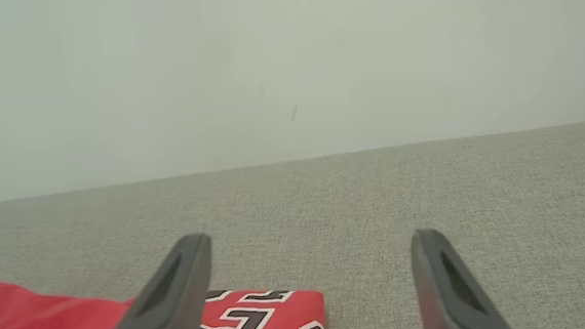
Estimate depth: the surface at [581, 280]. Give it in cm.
23.5
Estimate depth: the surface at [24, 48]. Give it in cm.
66.0
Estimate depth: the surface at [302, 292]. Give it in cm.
24.1
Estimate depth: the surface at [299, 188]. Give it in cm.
40.1
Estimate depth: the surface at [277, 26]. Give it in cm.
59.9
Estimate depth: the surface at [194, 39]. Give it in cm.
62.1
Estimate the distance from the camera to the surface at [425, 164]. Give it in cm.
39.7
